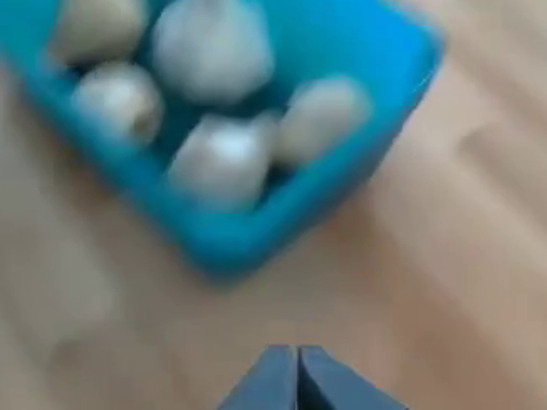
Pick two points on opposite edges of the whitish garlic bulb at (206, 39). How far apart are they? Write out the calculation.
Actual size ~ 5.1 cm
Opposite edges: (173, 4), (254, 89)
Apparent size = sqrt((254 - 173)**2 + (89 - 4)**2) = 117 px
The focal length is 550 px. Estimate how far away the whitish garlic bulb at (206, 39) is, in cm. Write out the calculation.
Distance from the camera = focal length * actual size / apparent size = 550 * 5.1 / 117 = 24.0 cm
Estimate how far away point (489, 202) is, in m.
0.259
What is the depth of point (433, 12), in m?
0.318
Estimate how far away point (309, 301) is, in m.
0.233
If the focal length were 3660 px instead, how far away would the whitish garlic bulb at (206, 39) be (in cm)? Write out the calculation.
Distance from the camera = focal length * actual size / apparent size = 3660 * 5.1 / 117 = 159.5 cm
